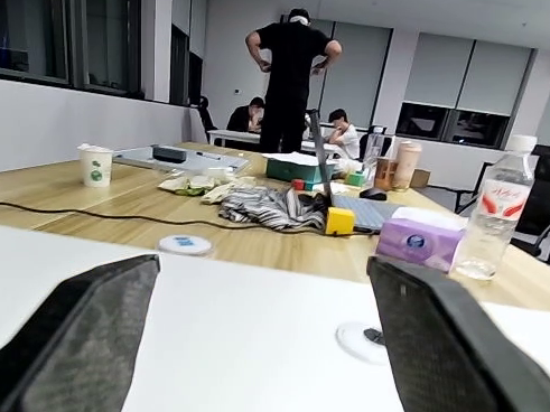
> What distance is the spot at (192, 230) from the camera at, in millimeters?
554
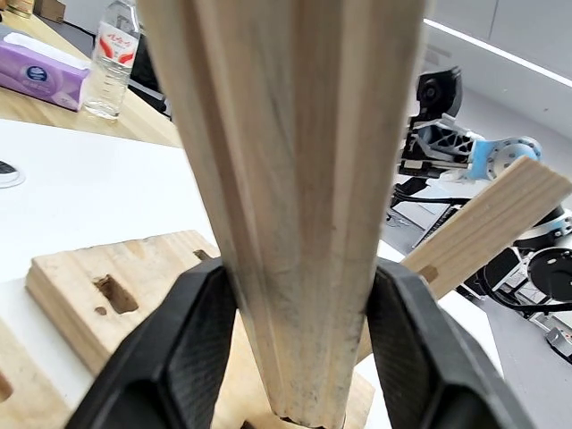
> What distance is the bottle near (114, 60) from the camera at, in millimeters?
480
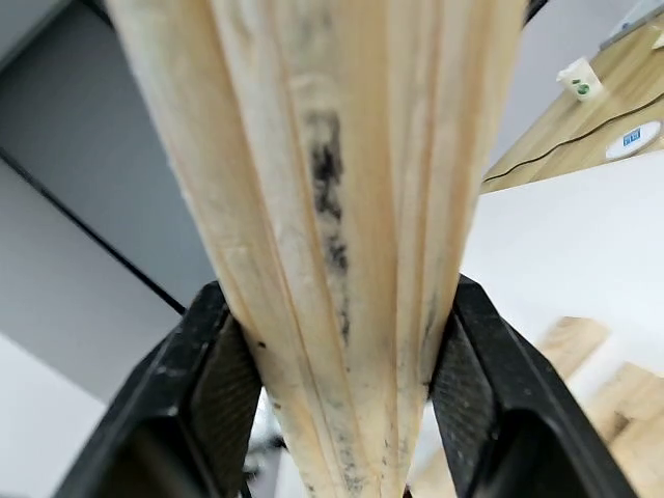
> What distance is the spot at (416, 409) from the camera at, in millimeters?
82
